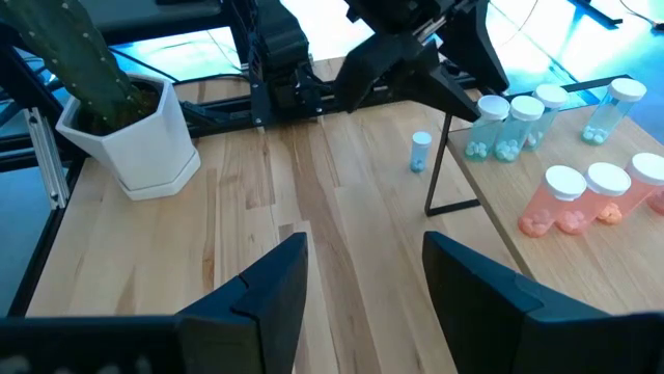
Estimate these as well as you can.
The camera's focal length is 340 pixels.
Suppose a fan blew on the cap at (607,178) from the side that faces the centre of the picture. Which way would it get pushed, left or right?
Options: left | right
right
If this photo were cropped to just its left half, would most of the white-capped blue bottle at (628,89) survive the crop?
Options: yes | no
no
